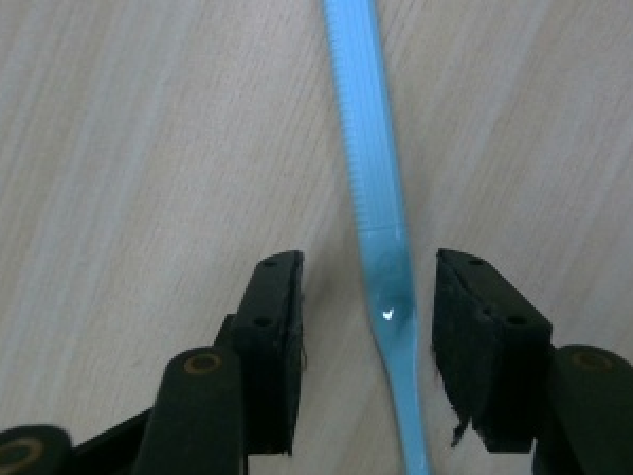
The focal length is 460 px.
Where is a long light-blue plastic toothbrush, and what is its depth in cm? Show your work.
Location: (352, 24)
Edges: (362, 257), (408, 250)
Span in pixels = √((408 − 362)² + (257 − 250)²) = 47 px
Physical span ≈ 1.3 cm
Distance = focal length × physical span / span in pixels = 460 × 1.3 / 47 = 12.7 cm
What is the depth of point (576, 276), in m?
0.13
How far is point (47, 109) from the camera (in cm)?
12.4
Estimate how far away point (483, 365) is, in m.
0.07
